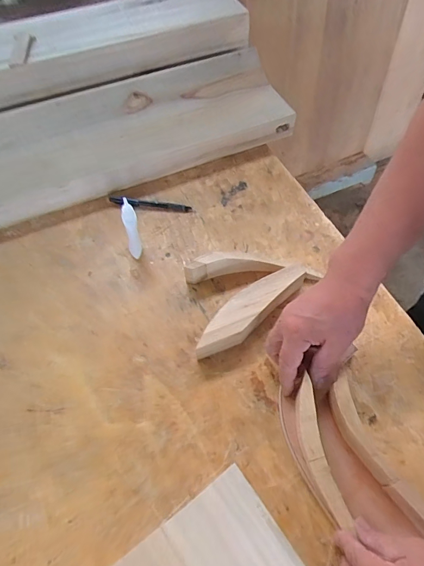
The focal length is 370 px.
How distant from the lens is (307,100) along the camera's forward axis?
1.412 m

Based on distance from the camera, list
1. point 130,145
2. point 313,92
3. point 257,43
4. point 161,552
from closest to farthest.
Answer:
point 161,552
point 130,145
point 257,43
point 313,92

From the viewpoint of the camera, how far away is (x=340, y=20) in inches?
49.07

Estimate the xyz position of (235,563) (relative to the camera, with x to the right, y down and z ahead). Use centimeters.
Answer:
(2.1, 25.3, 33.9)

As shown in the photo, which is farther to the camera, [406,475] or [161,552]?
[406,475]

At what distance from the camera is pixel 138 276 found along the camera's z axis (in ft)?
1.841

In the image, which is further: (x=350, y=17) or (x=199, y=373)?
(x=350, y=17)

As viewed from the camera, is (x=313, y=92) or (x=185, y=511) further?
(x=313, y=92)

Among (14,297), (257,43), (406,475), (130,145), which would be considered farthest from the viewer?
(257,43)

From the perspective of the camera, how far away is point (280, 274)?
507 mm

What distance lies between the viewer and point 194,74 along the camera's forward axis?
0.732m

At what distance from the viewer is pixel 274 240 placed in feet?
1.945

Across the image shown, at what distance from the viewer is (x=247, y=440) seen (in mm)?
436

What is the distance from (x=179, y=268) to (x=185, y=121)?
306 mm

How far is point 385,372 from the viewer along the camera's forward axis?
47.6 cm

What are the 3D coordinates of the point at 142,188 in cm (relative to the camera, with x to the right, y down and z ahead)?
(-12.4, -16.9, 67.2)

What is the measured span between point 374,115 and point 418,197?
154.3 cm

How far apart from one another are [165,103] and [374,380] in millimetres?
596

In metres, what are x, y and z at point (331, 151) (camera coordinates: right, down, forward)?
(0.542, -0.599, 1.701)

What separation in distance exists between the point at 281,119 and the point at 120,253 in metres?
0.387

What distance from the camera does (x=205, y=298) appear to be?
0.536 meters

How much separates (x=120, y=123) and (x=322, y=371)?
55.8 centimetres

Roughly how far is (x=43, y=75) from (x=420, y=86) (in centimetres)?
168.2
